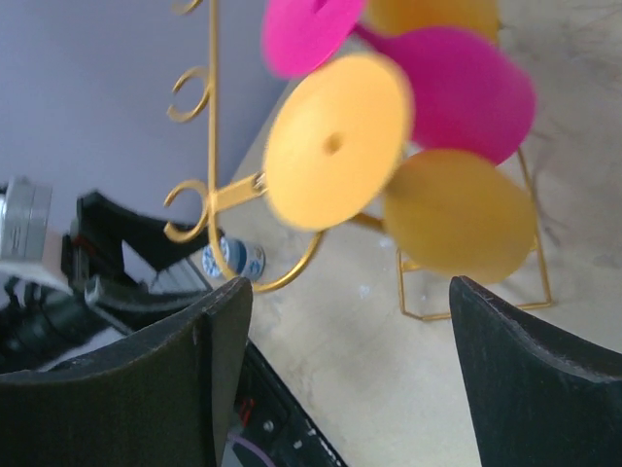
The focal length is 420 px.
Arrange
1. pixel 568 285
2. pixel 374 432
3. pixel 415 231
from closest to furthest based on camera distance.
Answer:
pixel 415 231 < pixel 568 285 < pixel 374 432

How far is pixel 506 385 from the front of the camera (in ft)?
0.297

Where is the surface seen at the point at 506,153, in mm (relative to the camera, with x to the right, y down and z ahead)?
(135, -55, 279)

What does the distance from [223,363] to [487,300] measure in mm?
74

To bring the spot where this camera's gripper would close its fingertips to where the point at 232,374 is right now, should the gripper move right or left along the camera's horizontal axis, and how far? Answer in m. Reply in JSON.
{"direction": "left", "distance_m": 0.037}

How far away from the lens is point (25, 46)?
52.5 centimetres

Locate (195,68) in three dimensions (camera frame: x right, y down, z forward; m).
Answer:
(-0.168, -0.243, 0.645)

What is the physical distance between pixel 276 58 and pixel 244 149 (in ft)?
1.883

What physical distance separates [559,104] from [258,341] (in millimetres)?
508

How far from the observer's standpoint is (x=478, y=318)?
0.111 meters

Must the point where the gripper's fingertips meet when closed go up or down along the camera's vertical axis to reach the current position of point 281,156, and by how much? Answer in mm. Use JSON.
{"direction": "up", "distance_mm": 52}

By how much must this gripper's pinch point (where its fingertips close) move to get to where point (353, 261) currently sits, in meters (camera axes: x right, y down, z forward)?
(0.044, 0.020, 0.416)

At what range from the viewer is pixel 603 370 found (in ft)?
0.204

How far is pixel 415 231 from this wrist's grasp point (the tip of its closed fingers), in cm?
9.6

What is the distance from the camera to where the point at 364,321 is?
1.759ft

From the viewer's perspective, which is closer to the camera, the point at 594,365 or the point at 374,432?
the point at 594,365

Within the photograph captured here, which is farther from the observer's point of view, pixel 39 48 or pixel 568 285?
pixel 39 48

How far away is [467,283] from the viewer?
12.7 centimetres

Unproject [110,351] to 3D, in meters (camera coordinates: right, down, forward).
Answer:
(-0.040, 0.024, 0.088)

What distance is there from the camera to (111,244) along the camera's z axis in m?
0.382

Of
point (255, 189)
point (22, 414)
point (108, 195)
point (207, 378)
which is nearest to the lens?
point (22, 414)

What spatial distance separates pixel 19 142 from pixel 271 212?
1.098 feet

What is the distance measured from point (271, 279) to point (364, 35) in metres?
0.469

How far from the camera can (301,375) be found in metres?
0.584

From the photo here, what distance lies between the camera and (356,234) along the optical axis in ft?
1.869

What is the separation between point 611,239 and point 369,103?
1.152 ft
